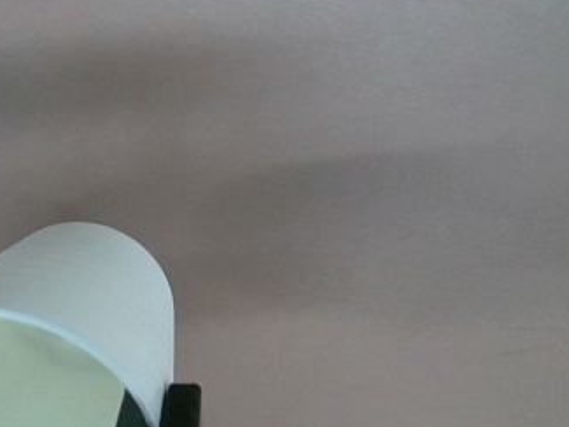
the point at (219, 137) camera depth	27.3 cm.
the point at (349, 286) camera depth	29.4 cm.
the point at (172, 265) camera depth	28.7 cm.
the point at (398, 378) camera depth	30.8 cm.
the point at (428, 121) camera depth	27.6 cm.
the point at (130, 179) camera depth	27.5 cm.
